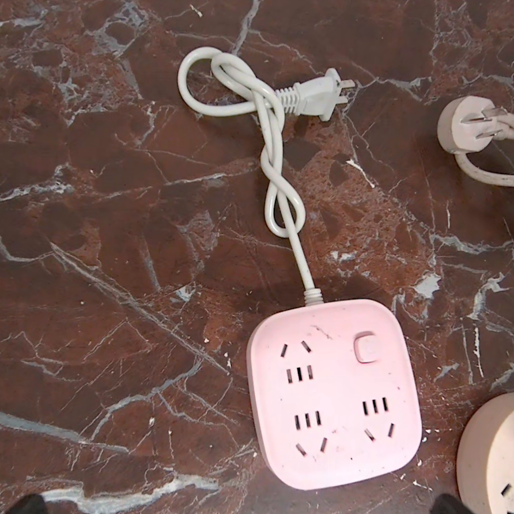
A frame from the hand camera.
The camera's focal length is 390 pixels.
- Comparing the pink square power strip seen at (331, 373) with the plug seen at (469, 128), which is smaller in real life? Format: JSON
- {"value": "plug"}
- The pink square power strip seen at (331, 373) is the destination. Which way should the plug seen at (469, 128) be pushed: left or right? Format: JSON
- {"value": "left"}
- which way does the pink square power strip seen at (331, 373) move in the image to get to the plug seen at (469, 128), up or down? Format: JSON
- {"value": "up"}
